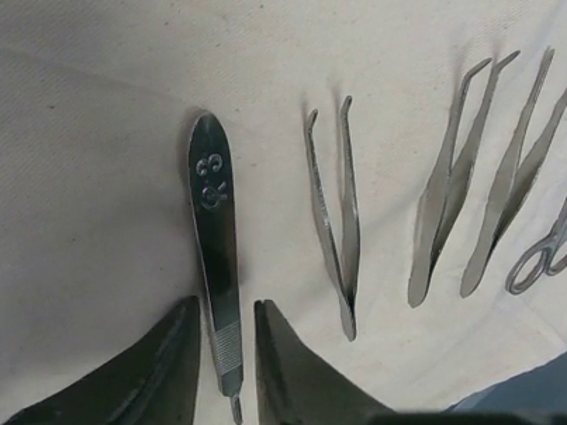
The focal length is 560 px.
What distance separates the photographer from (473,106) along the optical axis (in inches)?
6.55

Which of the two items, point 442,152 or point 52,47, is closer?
point 52,47

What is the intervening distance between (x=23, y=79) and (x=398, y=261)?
132 millimetres

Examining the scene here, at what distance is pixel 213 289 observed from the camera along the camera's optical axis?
14.5 cm

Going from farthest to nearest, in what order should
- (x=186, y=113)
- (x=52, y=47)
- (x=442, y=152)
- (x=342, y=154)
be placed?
1. (x=442, y=152)
2. (x=342, y=154)
3. (x=186, y=113)
4. (x=52, y=47)

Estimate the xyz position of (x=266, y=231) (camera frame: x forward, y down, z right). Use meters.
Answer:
(0.147, 0.005, -0.005)

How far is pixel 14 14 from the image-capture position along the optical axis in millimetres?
88

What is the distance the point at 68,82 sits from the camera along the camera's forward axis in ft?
0.32

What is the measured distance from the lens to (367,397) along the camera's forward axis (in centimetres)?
8.3

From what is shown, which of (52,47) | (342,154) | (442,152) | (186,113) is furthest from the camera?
(442,152)

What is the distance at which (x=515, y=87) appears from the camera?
6.80 inches

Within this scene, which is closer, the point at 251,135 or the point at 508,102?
the point at 251,135

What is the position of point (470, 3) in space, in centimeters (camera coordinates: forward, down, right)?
(14.3, -5.2, 4.6)

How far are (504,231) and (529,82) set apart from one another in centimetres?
6.2

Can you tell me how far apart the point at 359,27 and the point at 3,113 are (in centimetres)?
7.7

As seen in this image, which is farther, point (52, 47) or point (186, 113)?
point (186, 113)

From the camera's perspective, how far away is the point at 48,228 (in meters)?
0.11

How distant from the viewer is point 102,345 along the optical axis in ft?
0.45

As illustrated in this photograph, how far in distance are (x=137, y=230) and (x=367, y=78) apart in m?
0.07

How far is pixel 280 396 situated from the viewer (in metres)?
0.08

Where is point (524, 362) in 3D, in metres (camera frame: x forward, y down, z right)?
(0.310, 0.083, 0.133)

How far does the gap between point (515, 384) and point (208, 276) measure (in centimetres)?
29.3

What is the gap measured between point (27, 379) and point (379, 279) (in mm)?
114
